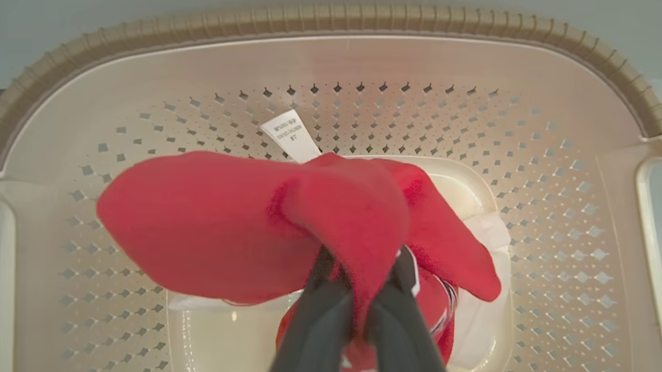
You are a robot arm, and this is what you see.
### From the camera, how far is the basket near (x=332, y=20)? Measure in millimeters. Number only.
166

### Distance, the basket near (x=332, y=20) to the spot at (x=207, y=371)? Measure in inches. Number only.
8.4

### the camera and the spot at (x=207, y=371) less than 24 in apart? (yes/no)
Yes.

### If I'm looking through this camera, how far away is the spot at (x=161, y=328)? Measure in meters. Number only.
0.239

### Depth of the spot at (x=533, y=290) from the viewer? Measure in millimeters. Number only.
218

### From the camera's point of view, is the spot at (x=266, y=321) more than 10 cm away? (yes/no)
Yes.

